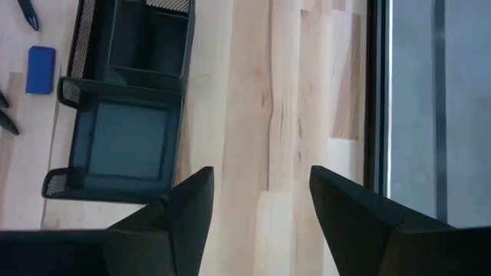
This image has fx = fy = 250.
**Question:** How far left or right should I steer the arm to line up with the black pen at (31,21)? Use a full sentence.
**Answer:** Laterally, the black pen at (31,21) lies away from the gripper tips by 22.3 centimetres to the left.

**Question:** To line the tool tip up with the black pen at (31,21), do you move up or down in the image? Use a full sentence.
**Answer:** In this camera frame, the fingers aim at the black pen at (31,21) once they move up.

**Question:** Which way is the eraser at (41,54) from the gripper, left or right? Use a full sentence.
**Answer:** Measured against the claw, the eraser at (41,54) lies left.

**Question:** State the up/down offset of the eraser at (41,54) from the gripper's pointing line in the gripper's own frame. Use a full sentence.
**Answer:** Aligning the fingers with the eraser at (41,54), as seen in the wrist camera, takes a vertical move of 4.8 centimetres up.

